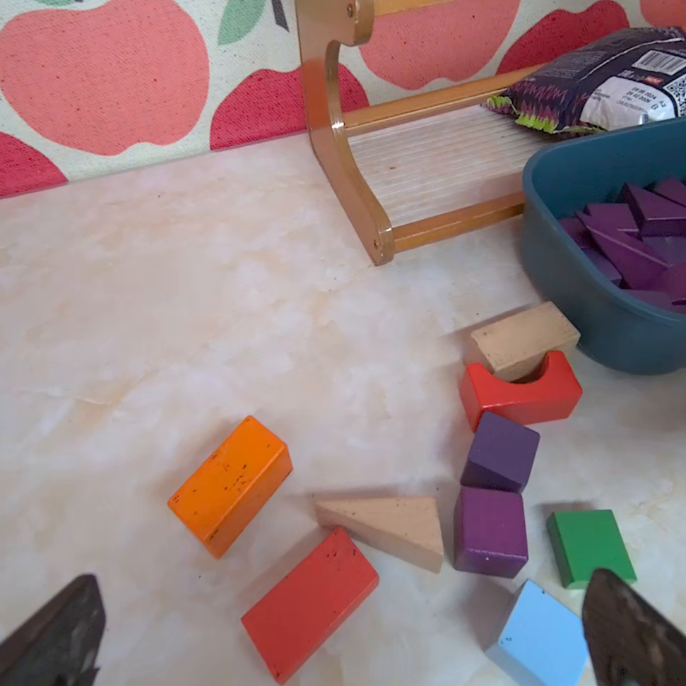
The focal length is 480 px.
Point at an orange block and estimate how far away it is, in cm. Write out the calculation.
Location: (229, 487)
Edge pixels: (206, 460), (260, 509)
Size in the image = sqrt((260 - 206)**2 + (509 - 460)**2) = 73 px
Real size ~ 3.7 cm
Distance = focal length * real size / size in the image = 480 * 3.7 / 73 = 24.3 cm
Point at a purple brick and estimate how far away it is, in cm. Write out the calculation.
Location: (489, 511)
Edge pixels: (454, 532), (525, 532)
Size in the image = 525 - 454 = 71 px
Real size ~ 3.2 cm
Distance = focal length * real size / size in the image = 480 * 3.2 / 71 = 21.6 cm
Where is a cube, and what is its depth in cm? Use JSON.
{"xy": [540, 653], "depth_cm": 18.9}
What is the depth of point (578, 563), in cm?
22.2
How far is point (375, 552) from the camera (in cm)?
24.3
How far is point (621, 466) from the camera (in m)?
0.263
